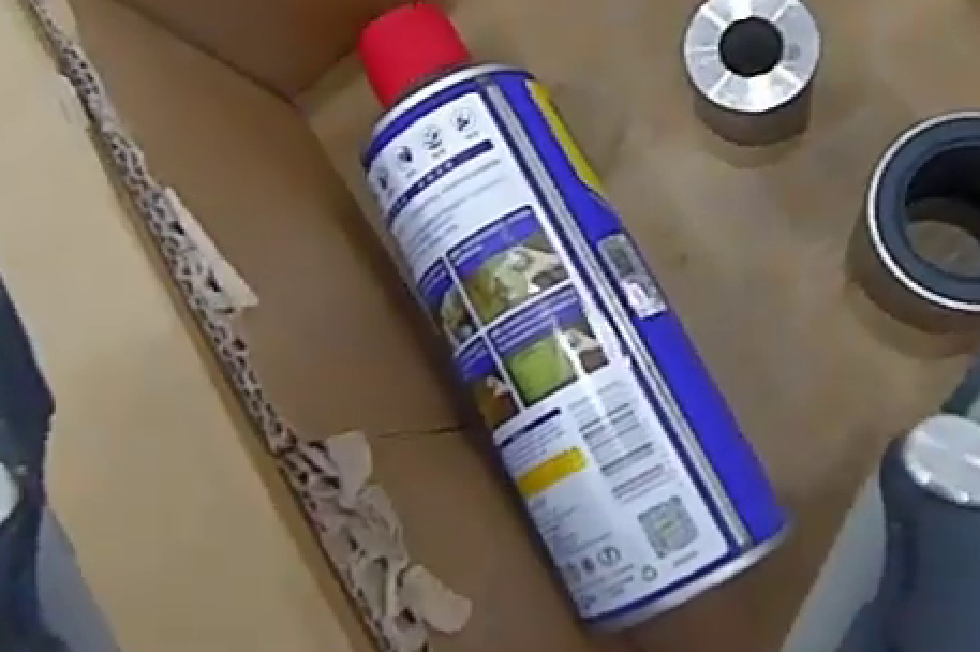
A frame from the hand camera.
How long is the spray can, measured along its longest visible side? 191 mm
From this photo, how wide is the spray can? 59 mm
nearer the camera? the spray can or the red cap The spray can
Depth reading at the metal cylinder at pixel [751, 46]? 303 mm
